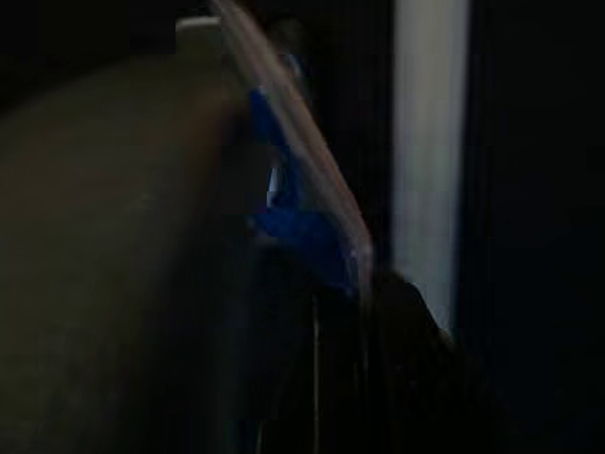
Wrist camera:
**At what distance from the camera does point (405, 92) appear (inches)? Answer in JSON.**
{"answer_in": 21.2}

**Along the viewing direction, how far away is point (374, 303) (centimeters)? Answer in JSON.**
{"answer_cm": 8.6}

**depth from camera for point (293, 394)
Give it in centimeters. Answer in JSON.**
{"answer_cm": 7.8}

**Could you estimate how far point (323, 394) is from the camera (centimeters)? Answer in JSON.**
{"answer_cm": 7.5}

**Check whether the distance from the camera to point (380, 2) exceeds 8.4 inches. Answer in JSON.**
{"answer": true}

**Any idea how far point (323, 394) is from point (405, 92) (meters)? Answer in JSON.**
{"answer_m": 0.496}

